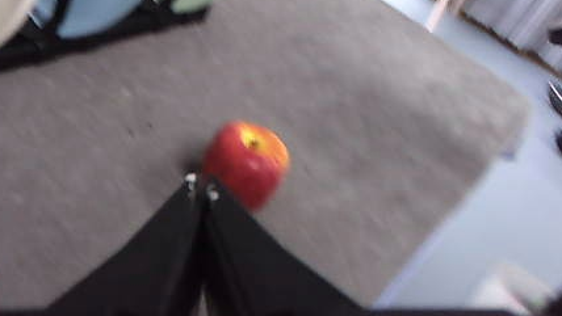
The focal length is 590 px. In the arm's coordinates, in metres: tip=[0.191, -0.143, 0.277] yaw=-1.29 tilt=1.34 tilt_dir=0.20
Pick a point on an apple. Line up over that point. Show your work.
Apple: pixel (246, 163)
Spot straight below the gripper: below the image
Offset right in the image ≈ 0.107 m
Offset up in the image ≈ 0.264 m
Image right, in the arm's axes = (cos(yaw), sin(yaw)) = (cos(-1.29), sin(-1.29)) = (0.277, -0.961)
Image up, in the arm's axes = (-sin(yaw), cos(yaw)) = (0.961, 0.277)
Move = offset right * image right + offset up * image up = 0.107 * (0.277, -0.961) + 0.264 * (0.961, 0.277) = (0.283, -0.030) m
New position = tip + move = (0.191, -0.143) + (0.283, -0.030) = (0.474, -0.173) m
Distance to move = sqrt(0.283^2 + (-0.030)^2) = 0.285 m
Lined up before the move (within 0.02 m)? 0.285 >= 0.02, so no
